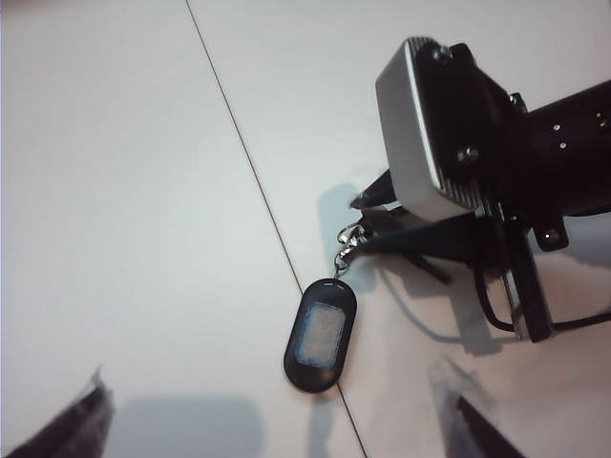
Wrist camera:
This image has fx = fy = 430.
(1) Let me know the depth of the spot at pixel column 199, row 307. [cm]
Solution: about 28.1 centimeters
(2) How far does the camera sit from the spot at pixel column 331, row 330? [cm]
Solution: about 25.7 centimeters
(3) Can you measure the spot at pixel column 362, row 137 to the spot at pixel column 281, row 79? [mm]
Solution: about 90 millimeters
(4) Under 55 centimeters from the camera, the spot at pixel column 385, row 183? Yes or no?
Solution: yes
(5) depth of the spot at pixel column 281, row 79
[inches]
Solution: about 14.5 inches
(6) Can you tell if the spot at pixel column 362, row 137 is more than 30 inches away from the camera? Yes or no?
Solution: no
